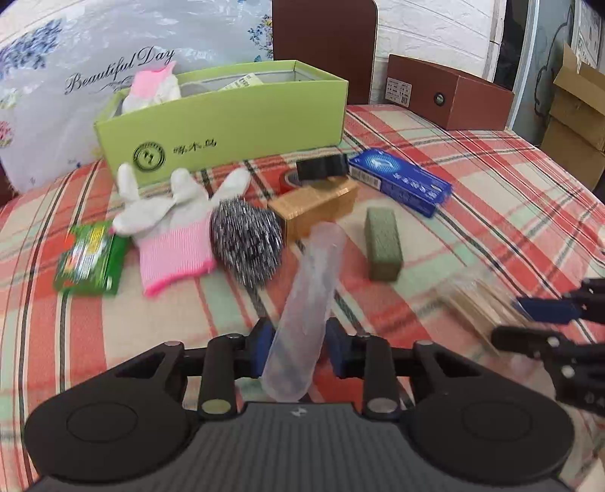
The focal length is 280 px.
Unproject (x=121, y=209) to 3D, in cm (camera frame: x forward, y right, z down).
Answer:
(24.5, -18.3, -4.8)

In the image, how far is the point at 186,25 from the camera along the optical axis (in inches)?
10.89

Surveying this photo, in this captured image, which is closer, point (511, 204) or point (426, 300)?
point (426, 300)

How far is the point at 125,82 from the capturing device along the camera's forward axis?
292 millimetres

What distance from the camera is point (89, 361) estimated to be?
141 mm

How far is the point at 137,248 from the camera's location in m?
0.212

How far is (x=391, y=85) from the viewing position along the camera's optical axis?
0.488m

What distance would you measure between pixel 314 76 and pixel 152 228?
11.47 inches

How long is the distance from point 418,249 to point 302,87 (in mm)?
204

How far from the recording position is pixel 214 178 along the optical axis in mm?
280

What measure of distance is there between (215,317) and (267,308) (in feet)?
0.112

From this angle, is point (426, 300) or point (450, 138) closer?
point (426, 300)

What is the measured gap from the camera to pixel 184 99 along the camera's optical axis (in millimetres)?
224

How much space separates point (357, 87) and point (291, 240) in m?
0.428

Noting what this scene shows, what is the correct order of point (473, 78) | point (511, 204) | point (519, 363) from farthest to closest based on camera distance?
point (473, 78) > point (511, 204) > point (519, 363)

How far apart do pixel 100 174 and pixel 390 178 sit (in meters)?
0.360

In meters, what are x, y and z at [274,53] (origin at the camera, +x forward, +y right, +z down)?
(0.368, -0.039, -0.327)

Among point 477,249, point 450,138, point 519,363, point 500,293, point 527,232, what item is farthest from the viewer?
point 450,138

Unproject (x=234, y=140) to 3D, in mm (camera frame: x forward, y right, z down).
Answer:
(282, -70, -126)

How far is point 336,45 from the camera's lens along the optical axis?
1.294 feet

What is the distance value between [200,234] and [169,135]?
12.4 cm

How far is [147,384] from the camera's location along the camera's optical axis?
0.208ft
